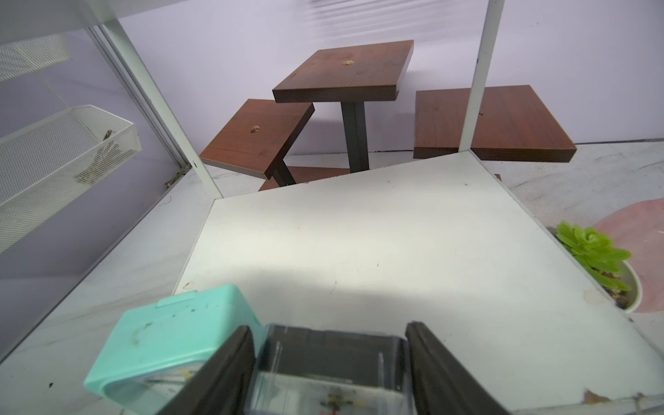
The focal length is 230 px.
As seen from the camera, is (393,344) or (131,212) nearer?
(393,344)

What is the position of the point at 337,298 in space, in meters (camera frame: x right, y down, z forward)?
(0.007, 0.063, 0.163)

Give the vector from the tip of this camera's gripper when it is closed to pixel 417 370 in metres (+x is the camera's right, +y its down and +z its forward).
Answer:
(0.032, 0.007, -0.010)

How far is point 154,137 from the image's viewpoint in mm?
663

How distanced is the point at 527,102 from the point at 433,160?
0.534ft

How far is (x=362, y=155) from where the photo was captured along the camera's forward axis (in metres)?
0.382

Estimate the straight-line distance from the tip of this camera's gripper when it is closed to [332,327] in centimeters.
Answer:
6.1

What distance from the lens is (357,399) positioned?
0.079 meters

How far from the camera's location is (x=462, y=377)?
0.070 meters

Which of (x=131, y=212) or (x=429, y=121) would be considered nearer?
(x=429, y=121)

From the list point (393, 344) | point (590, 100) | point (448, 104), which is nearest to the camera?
point (393, 344)

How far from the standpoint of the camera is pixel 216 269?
7.92 inches

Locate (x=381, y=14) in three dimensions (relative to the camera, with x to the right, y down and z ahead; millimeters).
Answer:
(93, -301, 400)

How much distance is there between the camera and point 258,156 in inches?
13.71

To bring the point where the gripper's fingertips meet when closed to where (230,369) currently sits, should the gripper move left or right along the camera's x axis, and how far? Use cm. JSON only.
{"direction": "left", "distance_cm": 3.2}

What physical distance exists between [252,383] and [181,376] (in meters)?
0.037

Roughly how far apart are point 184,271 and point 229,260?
4.1cm

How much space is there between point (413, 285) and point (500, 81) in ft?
1.465

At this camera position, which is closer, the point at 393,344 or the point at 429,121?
the point at 393,344

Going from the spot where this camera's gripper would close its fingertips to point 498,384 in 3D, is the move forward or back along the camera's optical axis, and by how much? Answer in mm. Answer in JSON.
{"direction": "forward", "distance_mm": 22}

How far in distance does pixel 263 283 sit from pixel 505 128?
0.301 metres

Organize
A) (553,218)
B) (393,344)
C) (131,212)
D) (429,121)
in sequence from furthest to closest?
(131,212) → (553,218) → (429,121) → (393,344)

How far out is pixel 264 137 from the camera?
37.1cm

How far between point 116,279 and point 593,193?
0.848 metres

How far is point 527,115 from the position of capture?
0.276 meters

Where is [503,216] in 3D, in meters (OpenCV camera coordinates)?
(0.139, 0.010, 0.185)

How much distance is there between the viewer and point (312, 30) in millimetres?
438
